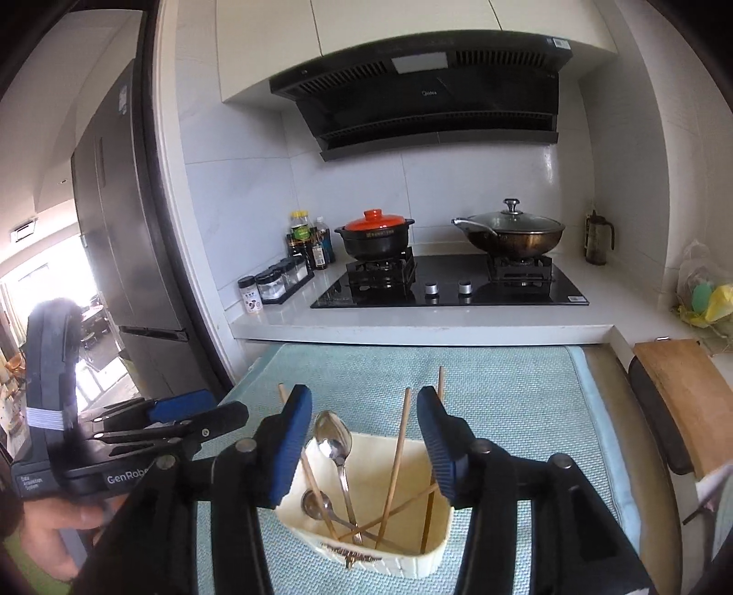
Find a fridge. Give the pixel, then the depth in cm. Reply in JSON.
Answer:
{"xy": [124, 256], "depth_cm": 73.6}

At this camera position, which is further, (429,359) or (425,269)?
(425,269)

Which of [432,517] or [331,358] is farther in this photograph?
[331,358]

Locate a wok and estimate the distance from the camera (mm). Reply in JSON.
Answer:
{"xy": [509, 234], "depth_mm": 568}

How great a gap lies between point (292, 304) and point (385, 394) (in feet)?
1.393

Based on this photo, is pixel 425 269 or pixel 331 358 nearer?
pixel 331 358

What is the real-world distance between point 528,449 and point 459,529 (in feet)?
0.547

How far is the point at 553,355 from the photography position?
1.501 feet

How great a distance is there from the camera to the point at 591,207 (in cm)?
71.3

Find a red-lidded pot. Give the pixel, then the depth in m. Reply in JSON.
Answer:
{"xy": [374, 234], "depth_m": 0.725}

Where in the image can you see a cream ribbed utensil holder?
(390, 561)

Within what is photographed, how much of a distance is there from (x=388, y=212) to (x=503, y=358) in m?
0.718

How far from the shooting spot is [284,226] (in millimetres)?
1002

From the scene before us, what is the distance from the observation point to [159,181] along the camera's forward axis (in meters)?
0.514

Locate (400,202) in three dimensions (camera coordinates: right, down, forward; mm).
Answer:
(141, -422, 972)

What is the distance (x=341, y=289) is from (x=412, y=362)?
0.363 metres

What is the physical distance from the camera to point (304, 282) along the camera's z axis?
940mm

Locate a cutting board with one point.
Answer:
[687,403]

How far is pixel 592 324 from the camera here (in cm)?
43.7

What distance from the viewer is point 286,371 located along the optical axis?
58.6 cm

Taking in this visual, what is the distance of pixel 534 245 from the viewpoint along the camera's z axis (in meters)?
0.565

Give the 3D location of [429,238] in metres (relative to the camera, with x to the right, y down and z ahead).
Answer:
(0.249, -0.295, 1.004)
